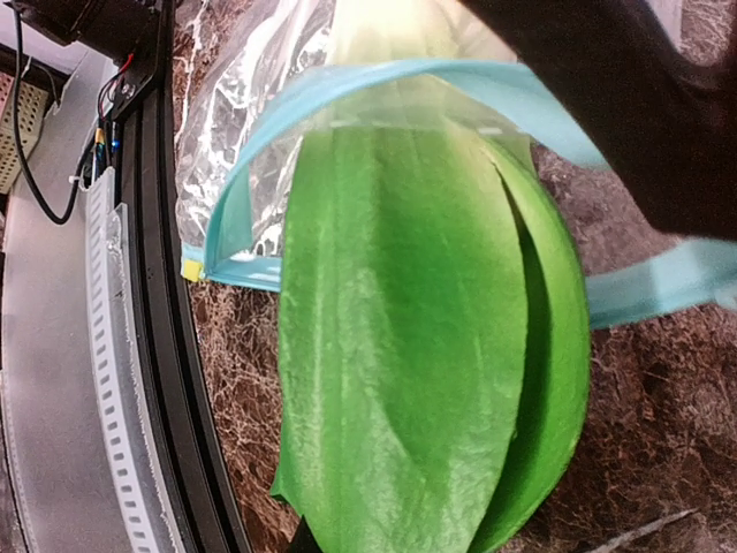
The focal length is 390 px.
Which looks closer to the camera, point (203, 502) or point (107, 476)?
point (203, 502)

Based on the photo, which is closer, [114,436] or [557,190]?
[557,190]

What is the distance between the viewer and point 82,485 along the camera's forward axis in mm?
239

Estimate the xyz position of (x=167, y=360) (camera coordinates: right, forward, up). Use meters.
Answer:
(-0.106, 0.199, -0.046)

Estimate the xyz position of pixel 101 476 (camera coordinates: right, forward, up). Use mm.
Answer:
(-189, 223, -147)

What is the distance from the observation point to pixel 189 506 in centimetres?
7.4

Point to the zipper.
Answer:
[435,67]

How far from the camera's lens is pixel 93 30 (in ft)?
0.823

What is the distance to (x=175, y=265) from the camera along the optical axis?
20.8 centimetres

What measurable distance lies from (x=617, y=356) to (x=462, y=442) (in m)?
0.092

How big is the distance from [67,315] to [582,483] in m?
0.374

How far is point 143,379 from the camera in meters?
0.207

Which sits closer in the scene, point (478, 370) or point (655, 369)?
point (478, 370)

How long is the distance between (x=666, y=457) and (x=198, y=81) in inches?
12.47

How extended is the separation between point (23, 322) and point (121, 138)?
28.0cm

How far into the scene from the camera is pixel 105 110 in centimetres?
29.7

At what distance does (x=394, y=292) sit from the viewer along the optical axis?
4.8cm

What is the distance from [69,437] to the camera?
0.841ft
